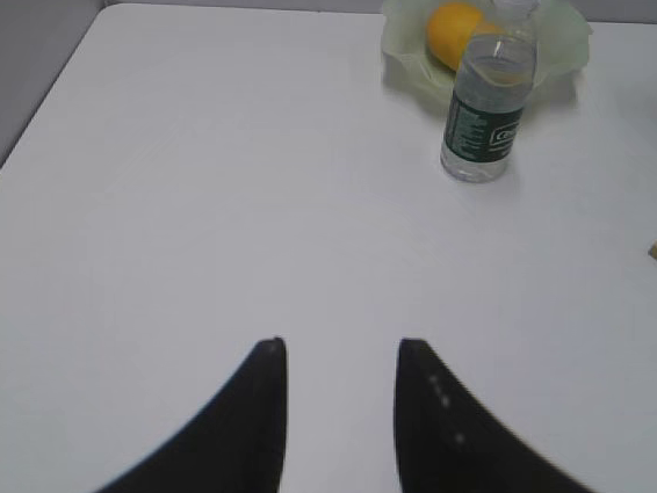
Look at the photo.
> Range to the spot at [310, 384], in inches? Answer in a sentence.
The camera is separated from the spot at [310, 384] by 14.8 inches.
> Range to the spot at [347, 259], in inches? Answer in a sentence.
The camera is separated from the spot at [347, 259] by 17.5 inches.
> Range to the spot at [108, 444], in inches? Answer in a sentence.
The camera is separated from the spot at [108, 444] by 13.8 inches.
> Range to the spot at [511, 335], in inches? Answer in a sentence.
The camera is separated from the spot at [511, 335] by 15.8 inches.
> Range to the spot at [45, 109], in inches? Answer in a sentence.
The camera is separated from the spot at [45, 109] by 22.0 inches.
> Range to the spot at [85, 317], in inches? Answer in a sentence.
The camera is separated from the spot at [85, 317] by 16.0 inches.
